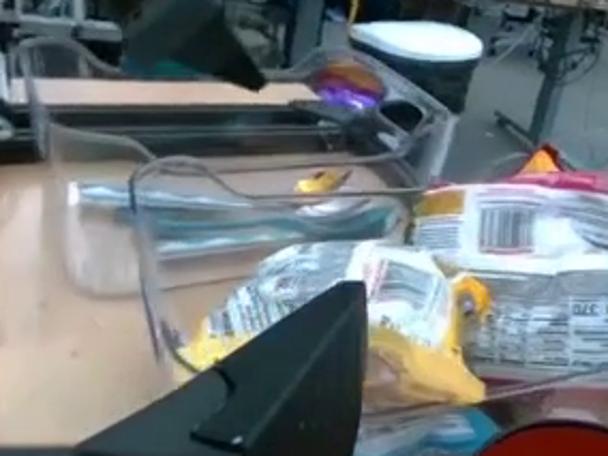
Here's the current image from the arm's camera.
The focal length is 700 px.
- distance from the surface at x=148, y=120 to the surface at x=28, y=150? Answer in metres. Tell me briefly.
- The distance is about 0.10 metres.
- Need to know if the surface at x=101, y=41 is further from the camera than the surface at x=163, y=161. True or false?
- True
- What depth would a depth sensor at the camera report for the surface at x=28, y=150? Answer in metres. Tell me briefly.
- Depth: 0.55 metres.
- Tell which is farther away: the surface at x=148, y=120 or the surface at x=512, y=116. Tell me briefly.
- My answer is the surface at x=512, y=116.
